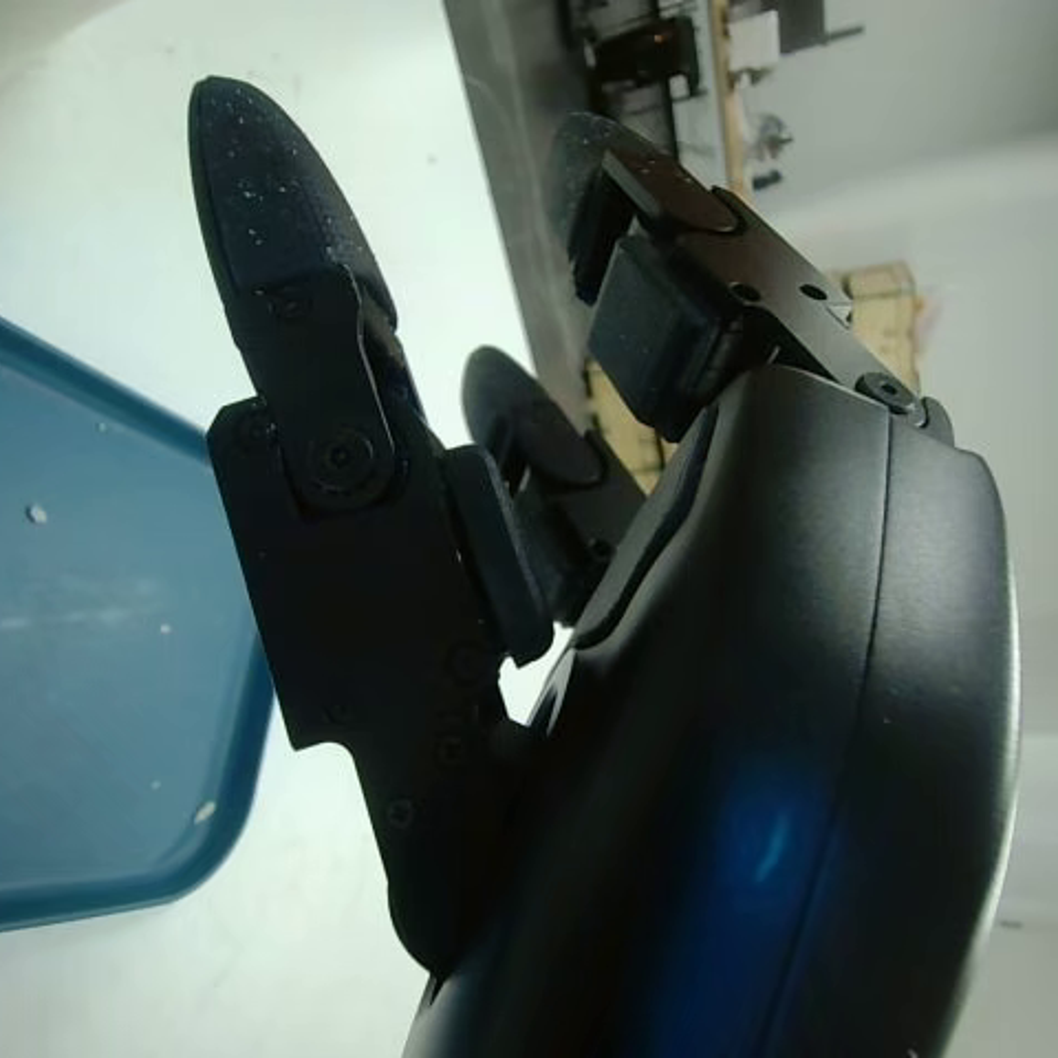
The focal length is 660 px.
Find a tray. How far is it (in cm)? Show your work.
Position in the image: (16, 664)
Edges: (66, 355), (66, 920)
Apparent size = 920 - 355 = 565 px
Real size ≈ 18.2 cm
Distance from the camera = focal length · real size / apparent size = 660 · 18.2 / 565 = 21.3 cm
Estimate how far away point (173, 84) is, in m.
0.260
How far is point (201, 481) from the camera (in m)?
0.263
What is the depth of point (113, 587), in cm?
22.8
